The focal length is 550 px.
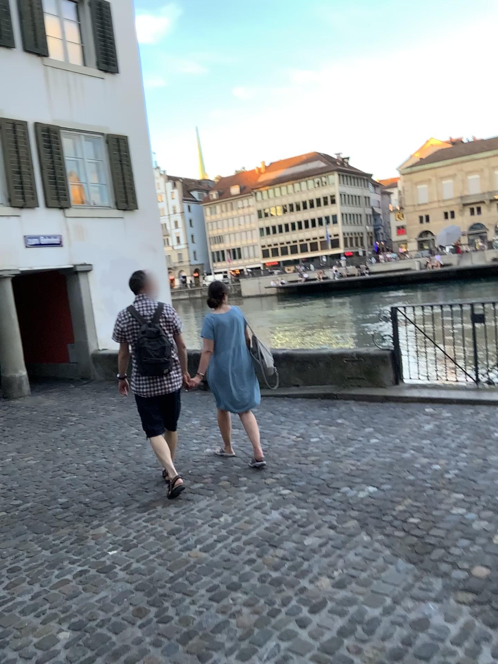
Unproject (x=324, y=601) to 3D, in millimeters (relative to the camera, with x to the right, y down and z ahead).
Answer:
(350, 1268, 2535)

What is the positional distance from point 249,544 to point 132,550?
70 cm

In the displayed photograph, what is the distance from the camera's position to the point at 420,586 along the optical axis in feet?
8.48

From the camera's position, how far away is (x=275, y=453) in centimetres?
489

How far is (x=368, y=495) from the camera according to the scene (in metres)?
3.74

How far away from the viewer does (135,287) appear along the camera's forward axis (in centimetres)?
417

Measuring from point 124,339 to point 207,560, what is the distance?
5.72ft

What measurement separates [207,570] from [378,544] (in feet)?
3.08

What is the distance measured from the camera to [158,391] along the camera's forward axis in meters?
4.16

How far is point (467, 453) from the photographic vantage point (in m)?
4.43

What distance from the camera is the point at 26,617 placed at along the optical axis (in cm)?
265

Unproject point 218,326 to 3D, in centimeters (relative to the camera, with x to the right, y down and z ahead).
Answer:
(-25, 2, 466)

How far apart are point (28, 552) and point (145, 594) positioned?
3.33 ft

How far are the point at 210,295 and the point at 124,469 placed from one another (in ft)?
5.52

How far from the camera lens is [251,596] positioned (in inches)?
104

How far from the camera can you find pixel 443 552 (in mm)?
2877

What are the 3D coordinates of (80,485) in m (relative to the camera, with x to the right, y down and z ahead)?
(-1.36, 1.30, 4.49)
